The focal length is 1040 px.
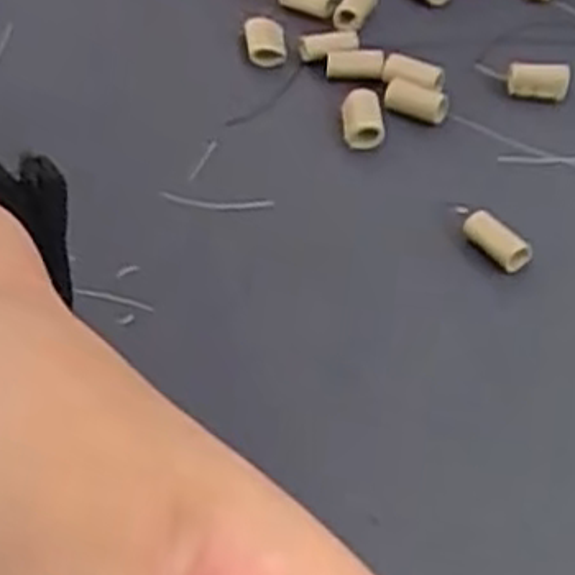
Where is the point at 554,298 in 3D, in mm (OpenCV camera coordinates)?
(82, 4, 322)

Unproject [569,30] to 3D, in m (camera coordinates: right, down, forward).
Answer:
(0.108, -0.097, 0.410)

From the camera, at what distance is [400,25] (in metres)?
0.410

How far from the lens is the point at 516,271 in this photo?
1.048 feet

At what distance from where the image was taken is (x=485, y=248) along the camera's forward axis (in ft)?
1.052

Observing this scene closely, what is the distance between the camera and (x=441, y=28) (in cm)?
40.9

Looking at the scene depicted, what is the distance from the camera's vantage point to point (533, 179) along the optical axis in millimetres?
356

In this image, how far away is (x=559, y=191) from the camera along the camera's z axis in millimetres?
353

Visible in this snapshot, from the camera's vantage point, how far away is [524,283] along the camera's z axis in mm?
321

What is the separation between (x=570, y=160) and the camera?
0.359 meters

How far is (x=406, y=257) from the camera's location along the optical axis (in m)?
0.331
